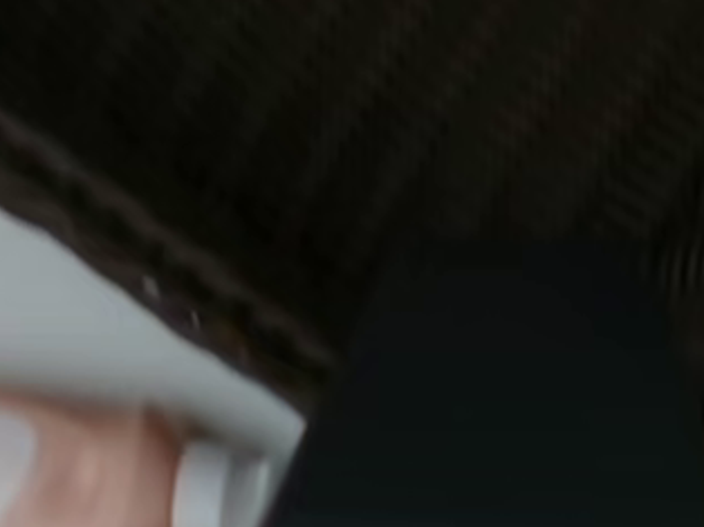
<question>I want to know how far the spot at (x=371, y=171) is from the camera. Answer in cm. Format: JSON</question>
<answer>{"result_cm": 39.1}</answer>
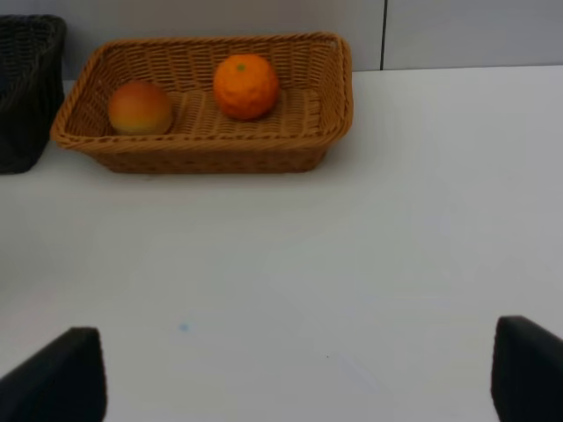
<question>I want to know how far the spot at (x=106, y=206) is from the camera. Answer in cm. Format: JSON</question>
<answer>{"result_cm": 53.7}</answer>
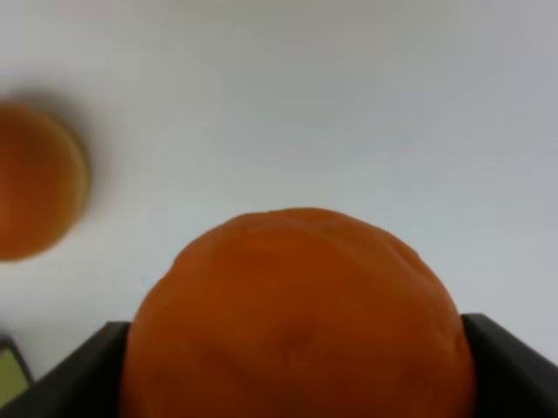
<question>I want to know how far the spot at (x=493, y=203) is from the camera. Answer in cm. Format: JSON</question>
<answer>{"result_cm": 27.6}</answer>
